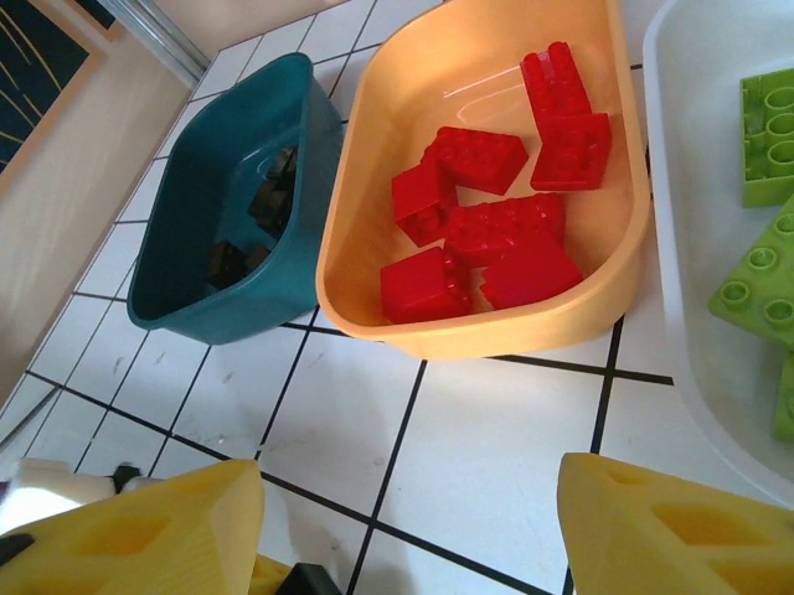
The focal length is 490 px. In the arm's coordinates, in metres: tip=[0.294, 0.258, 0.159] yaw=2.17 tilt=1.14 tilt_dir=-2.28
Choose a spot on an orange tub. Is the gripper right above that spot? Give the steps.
Orange tub: at (496, 327)
Where the gripper would land: (587, 564)
Gap right in the image ≈ -0.004 m
Gap up in the image ≈ 0.083 m
Image right, in the arm's axes = (cos(yaw), sin(yaw)) = (cos(2.17), sin(2.17)) = (-0.564, 0.826)
Image up, in the arm's axes = (-sin(yaw), cos(yaw)) = (-0.826, -0.564)
Move = gap right × image right + gap up × image up = -0.004 × (-0.564, 0.826) + 0.083 × (-0.826, -0.564) = (-0.066, -0.050) m
Goal = tip + move = (0.294, 0.258) + (-0.066, -0.050) = (0.228, 0.208) m
Length of the move = √((-0.066)² + (-0.050)²) = 0.083 m
Lined up (within 0.02 m)? 0.083 ≥ 0.02, so no
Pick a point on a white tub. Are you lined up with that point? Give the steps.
White tub: at (676, 248)
Where the gripper would land: (587, 564)
Gap right in the image ≈ 0.067 m
Gap up in the image ≈ 0.090 m
Image right, in the arm's axes = (cos(yaw), sin(yaw)) = (cos(2.17), sin(2.17)) = (-0.564, 0.826)
Image up, in the arm's axes = (-sin(yaw), cos(yaw)) = (-0.826, -0.564)
Move = gap right × image right + gap up × image up = 0.067 × (-0.564, 0.826) + 0.090 × (-0.826, -0.564) = (-0.112, 0.005) m
Goal = tip + move = (0.294, 0.258) + (-0.112, 0.005) = (0.182, 0.263) m
Length of the move = √((-0.112)² + 0.005²) = 0.112 m
Lined up (within 0.02 m)? 0.112 ≥ 0.02, so no
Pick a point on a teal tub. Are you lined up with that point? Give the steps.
Teal tub: at (200, 285)
Where the gripper would land: (587, 564)
Gap right in the image ≈ -0.264 m
Gap up in the image ≈ 0.227 m
Image right, in the arm's axes = (cos(yaw), sin(yaw)) = (cos(2.17), sin(2.17)) = (-0.564, 0.826)
Image up, in the arm's axes = (-sin(yaw), cos(yaw)) = (-0.826, -0.564)
Move = gap right × image right + gap up × image up = -0.264 × (-0.564, 0.826) + 0.227 × (-0.826, -0.564) = (-0.039, -0.346) m
Goal = tip + move = (0.294, 0.258) + (-0.039, -0.346) = (0.255, -0.088) m
Length of the move = √((-0.039)² + (-0.346)²) = 0.348 m
Lined up (within 0.02 m)? 0.348 ≥ 0.02, so no
